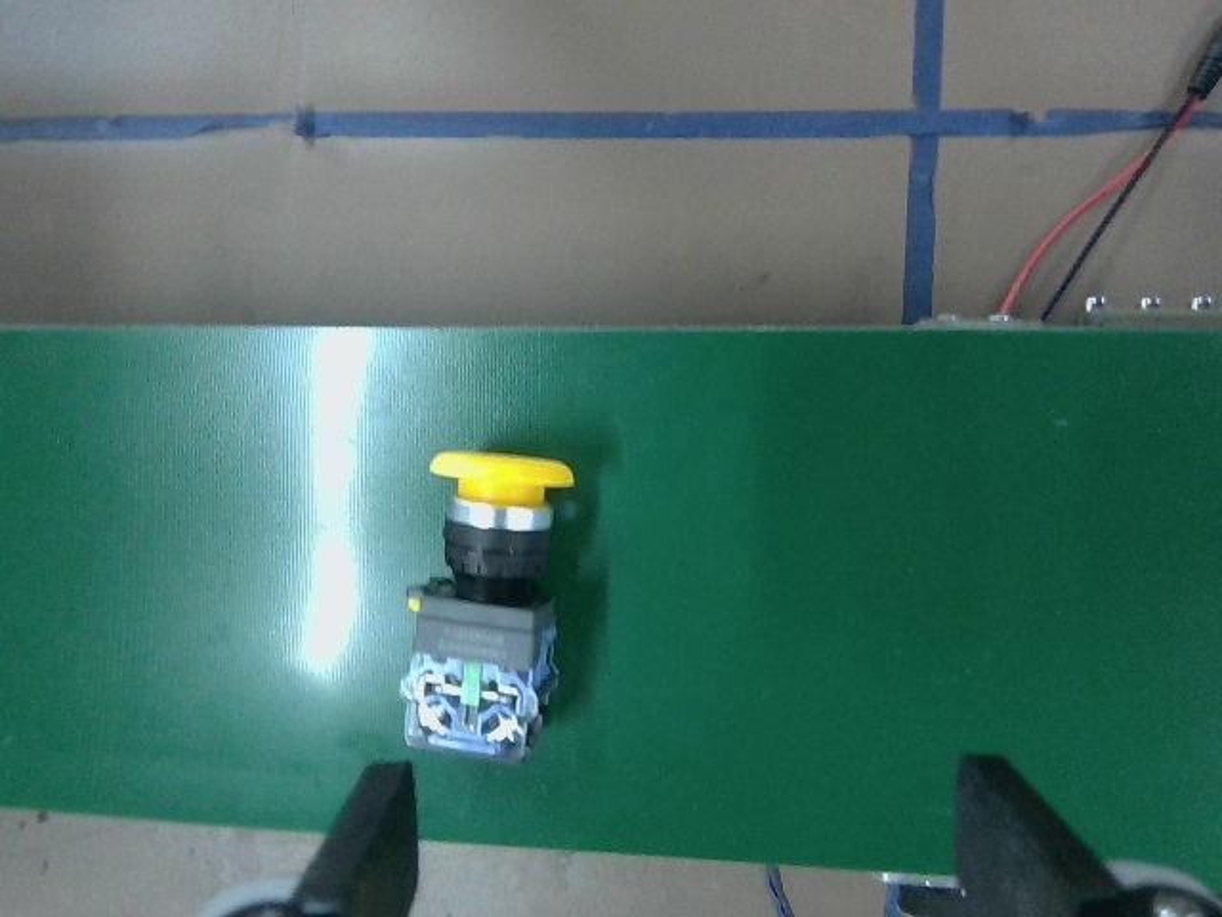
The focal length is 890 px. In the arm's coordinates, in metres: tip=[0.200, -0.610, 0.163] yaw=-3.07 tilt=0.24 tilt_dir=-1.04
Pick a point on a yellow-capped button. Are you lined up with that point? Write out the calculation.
Yellow-capped button: pixel (499, 478)
Spot straight below the gripper: (694, 693)
Offset right in the image ≈ -0.051 m
Offset up in the image ≈ 0.062 m
Image right, in the arm's axes = (cos(yaw), sin(yaw)) = (cos(-3.07), sin(-3.07)) = (-0.997, -0.072)
Image up, in the arm's axes = (-sin(yaw), cos(yaw)) = (0.072, -0.997)
Move = offset right × image right + offset up × image up = -0.051 × (-0.997, -0.072) + 0.062 × (0.072, -0.997) = (0.055, -0.058) m
Goal = tip + move = (0.200, -0.610) + (0.055, -0.058) = (0.255, -0.668) m
Length of the move = √(0.055² + (-0.058)²) = 0.080 m
Lined up (within 0.02 m)? 0.080 ≥ 0.02, so no
